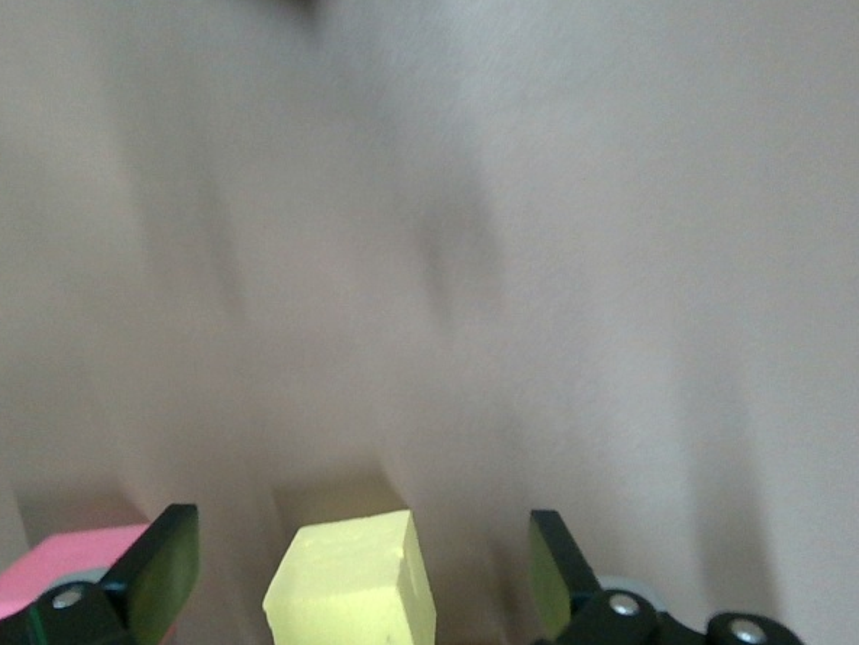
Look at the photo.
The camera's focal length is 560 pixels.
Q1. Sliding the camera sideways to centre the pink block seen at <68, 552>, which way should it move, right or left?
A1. left

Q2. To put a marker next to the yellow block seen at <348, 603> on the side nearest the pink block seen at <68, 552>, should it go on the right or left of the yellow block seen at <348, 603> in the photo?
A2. left

